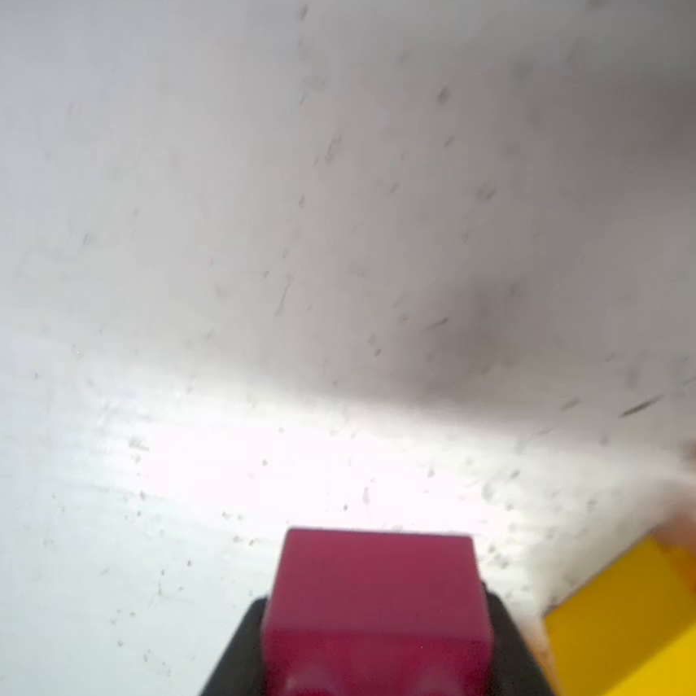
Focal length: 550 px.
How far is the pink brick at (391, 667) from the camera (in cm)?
7.7
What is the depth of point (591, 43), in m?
0.13
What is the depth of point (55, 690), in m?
0.17
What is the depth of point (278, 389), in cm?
15.1
